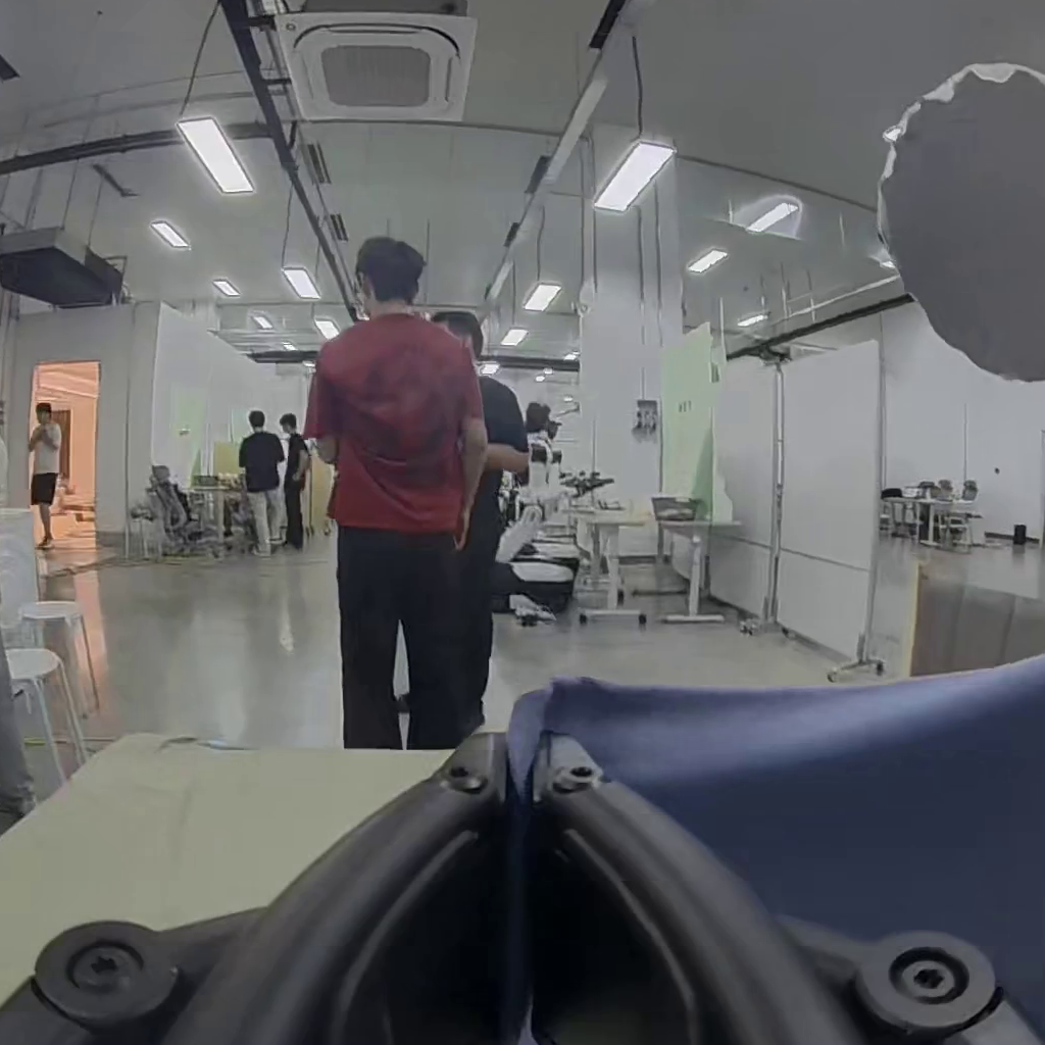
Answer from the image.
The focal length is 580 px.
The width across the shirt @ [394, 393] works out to 42.0cm.
